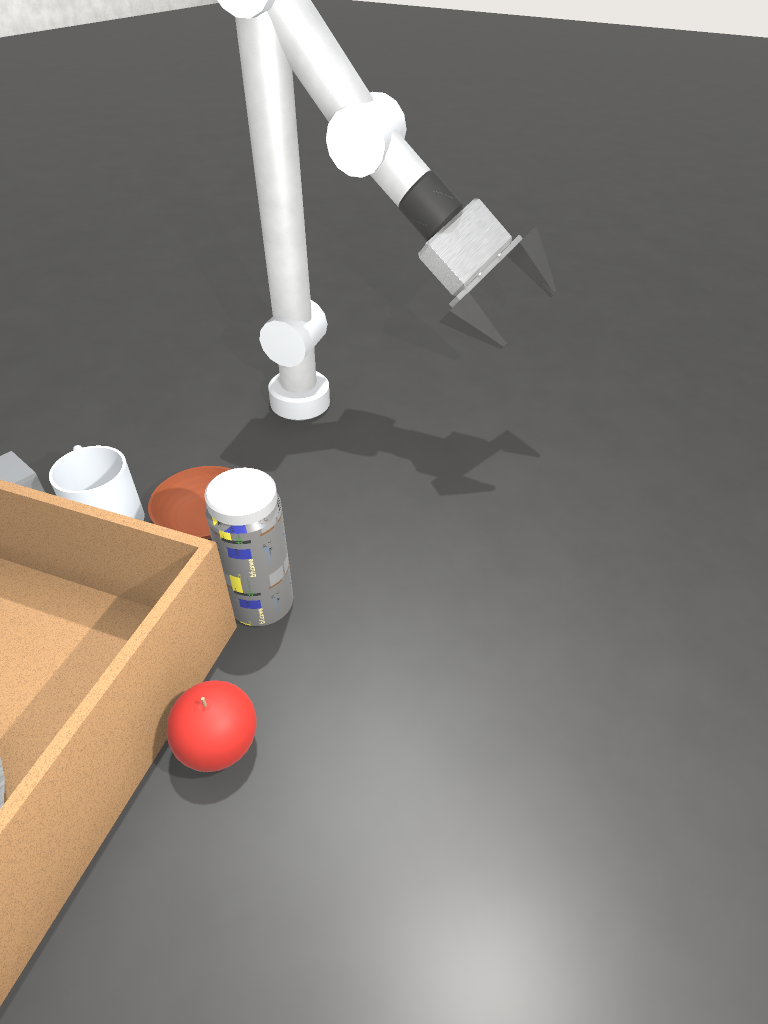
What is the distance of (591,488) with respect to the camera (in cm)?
75.1

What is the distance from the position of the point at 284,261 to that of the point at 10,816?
0.576 metres

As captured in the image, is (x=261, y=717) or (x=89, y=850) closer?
(x=89, y=850)

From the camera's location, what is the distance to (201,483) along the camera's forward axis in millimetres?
724

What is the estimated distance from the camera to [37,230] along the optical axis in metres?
1.273

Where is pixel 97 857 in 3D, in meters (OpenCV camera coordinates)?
(-0.208, 0.251, 0.454)

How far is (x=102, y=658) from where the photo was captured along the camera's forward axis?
56.8 centimetres

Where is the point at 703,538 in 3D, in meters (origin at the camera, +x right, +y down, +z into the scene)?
(0.356, 0.030, 0.696)

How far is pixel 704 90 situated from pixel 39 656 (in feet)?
9.602

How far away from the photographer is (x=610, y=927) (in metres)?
0.430

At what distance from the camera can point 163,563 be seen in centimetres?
54.6

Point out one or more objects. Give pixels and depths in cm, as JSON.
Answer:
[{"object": "jar", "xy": [250, 544], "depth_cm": 51.4}]

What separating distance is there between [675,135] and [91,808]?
2272mm

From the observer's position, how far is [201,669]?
548 mm

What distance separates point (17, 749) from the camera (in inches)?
19.94

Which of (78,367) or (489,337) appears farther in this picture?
(78,367)

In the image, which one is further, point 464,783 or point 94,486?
point 94,486

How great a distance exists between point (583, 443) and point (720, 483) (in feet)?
0.552
